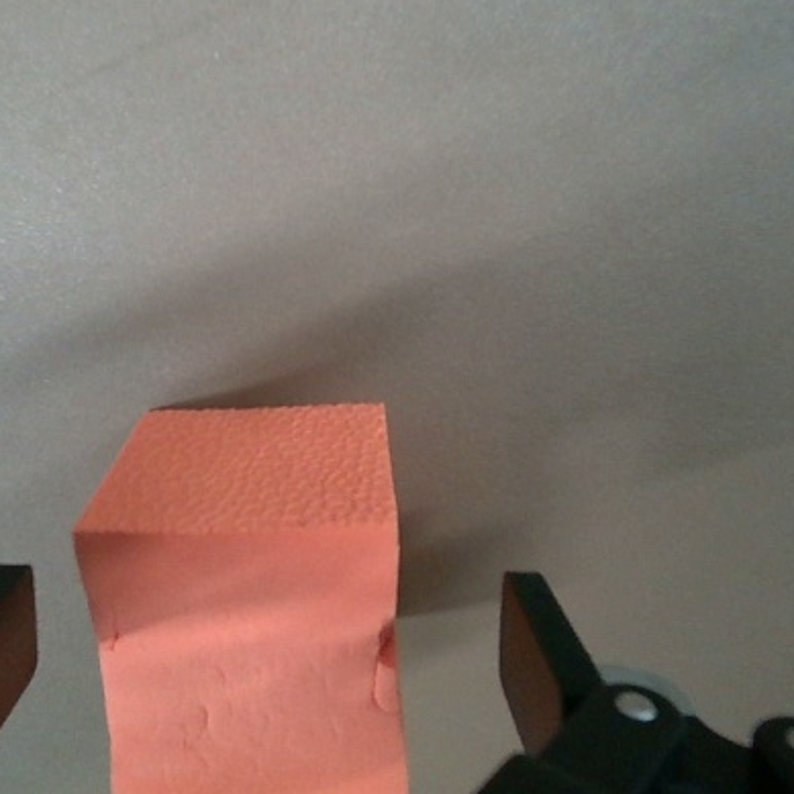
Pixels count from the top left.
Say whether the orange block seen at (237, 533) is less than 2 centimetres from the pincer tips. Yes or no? no
